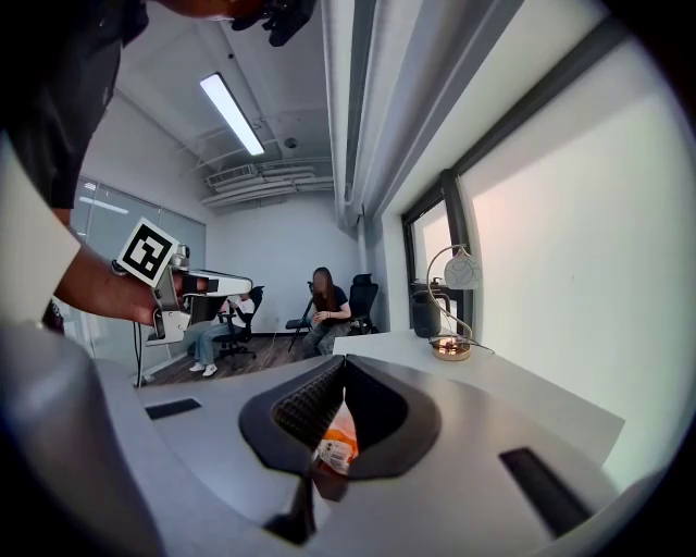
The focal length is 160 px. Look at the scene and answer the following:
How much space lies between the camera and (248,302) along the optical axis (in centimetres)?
212.2

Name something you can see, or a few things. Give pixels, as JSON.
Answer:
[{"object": "pack", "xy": [338, 442]}]

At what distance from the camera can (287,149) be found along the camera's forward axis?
2.243 m

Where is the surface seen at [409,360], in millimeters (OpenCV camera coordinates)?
(230, 312, 556)

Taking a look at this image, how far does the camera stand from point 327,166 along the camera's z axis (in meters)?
2.672

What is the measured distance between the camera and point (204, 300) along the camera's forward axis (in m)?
0.212

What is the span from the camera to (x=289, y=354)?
2.288 m

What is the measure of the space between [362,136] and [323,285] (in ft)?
4.430

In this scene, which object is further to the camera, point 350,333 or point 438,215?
point 350,333

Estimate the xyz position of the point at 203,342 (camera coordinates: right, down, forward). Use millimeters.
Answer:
(-1864, 843, 1646)

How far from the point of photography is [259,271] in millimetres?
2956

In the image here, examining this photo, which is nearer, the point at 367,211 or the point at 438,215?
the point at 438,215

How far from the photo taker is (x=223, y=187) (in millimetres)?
2345

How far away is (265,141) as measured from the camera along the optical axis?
1.845m

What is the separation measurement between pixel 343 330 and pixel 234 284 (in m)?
1.642

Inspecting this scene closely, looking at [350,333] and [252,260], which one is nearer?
[350,333]

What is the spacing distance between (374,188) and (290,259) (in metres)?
1.985

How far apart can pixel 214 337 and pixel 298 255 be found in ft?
6.325
